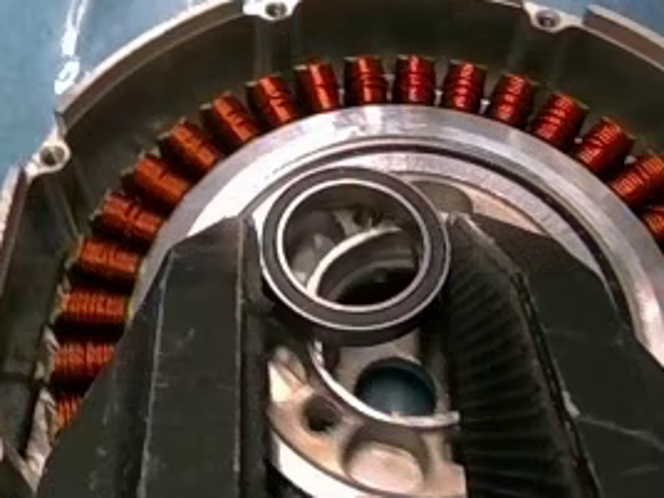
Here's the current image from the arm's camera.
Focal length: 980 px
Where along the depth axis is the motor housing seen at 424,375, counting from the camera, in cm? No need to be exact. Leave out the unit.
Answer: 10
How far from the camera would you say the spot at pixel 613,355 is, in cm? No need to be exact. Leave out the unit.
Answer: 7
For this image, determine the depth of the spot at pixel 360,48. (Unit: cm) No need to be exact. Leave out the unit.
Answer: 13
Relative to the camera, is the spot at pixel 273,462 nearer than the spot at pixel 489,95?
Answer: Yes
What is the range offset of the spot at pixel 261,13 behind the spot at pixel 107,392, in cm? No need to be exact. Leave out the unit.
Answer: 5
Straight-line distance, the spot at pixel 489,95 to the motor housing seen at 424,375, in cm? No need to be exact. Leave out the unit.
Answer: 4
